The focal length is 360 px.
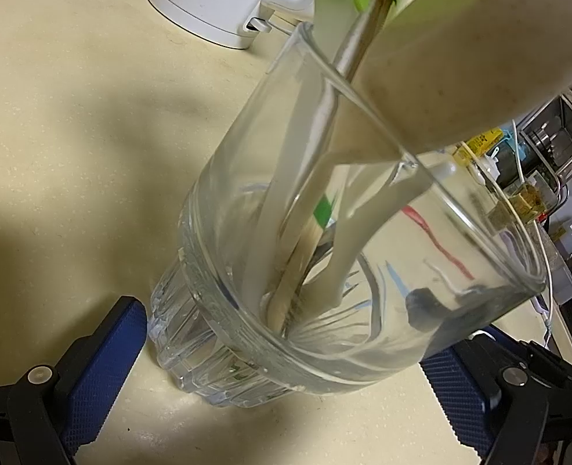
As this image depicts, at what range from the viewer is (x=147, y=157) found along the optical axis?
172mm

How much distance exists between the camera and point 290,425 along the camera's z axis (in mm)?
129

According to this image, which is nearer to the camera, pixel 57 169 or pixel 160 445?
pixel 160 445

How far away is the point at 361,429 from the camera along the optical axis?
0.483 ft

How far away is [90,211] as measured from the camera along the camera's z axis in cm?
13.2

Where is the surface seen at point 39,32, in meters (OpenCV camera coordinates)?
(-0.165, -0.128, 0.168)

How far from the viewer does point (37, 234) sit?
111 mm

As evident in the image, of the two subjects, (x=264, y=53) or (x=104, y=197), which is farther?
(x=264, y=53)

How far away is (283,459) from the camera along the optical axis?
0.385 ft

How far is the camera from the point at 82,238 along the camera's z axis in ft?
0.404

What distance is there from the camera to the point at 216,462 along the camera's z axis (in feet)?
0.338

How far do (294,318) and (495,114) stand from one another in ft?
0.182

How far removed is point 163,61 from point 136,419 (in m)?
0.241

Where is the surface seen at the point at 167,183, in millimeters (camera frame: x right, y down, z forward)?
(-59, -24, 171)

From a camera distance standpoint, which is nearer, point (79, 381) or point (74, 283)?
point (79, 381)

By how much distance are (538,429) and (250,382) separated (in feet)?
0.255

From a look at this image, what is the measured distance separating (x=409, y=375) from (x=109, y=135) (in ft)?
0.700

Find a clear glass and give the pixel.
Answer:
[332, 251]

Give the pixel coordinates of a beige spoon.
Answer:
(504, 41)
